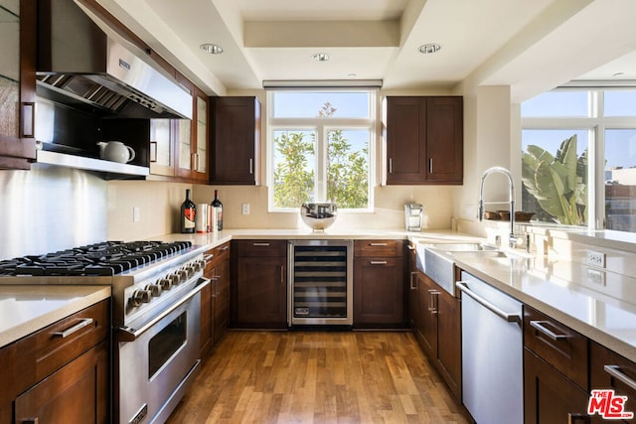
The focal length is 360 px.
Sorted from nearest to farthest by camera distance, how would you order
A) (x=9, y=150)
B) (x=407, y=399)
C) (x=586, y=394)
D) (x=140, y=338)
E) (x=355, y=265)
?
(x=586, y=394), (x=9, y=150), (x=140, y=338), (x=407, y=399), (x=355, y=265)

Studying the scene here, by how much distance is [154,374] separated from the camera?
67.1 inches

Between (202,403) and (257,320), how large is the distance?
116cm

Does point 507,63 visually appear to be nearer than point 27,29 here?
No

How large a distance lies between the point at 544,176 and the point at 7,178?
14.9 ft

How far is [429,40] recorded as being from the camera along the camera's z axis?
2568 mm

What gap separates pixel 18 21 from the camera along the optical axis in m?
1.29

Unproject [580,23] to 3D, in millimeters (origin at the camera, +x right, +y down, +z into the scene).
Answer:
(1471, -1057, 2000)

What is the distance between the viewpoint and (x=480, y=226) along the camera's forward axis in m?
3.18

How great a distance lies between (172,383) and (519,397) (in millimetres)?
1648

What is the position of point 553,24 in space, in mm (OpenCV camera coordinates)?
(1381, -1103, 2100)

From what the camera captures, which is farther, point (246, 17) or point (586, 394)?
point (246, 17)

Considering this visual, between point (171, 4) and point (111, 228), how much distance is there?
4.80 ft

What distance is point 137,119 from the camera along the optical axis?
2.30 meters

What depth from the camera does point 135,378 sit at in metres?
1.53

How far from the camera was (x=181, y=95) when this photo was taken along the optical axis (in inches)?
83.9

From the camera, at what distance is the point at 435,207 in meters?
3.87

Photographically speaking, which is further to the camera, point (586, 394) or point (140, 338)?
point (140, 338)

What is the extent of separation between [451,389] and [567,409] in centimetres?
115

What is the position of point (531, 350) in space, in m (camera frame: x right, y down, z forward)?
(0.80, 0.52, 1.34)

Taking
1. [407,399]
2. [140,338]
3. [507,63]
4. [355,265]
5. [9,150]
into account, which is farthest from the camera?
[355,265]

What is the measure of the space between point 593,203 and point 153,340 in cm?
447

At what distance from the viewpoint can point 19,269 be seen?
140 cm
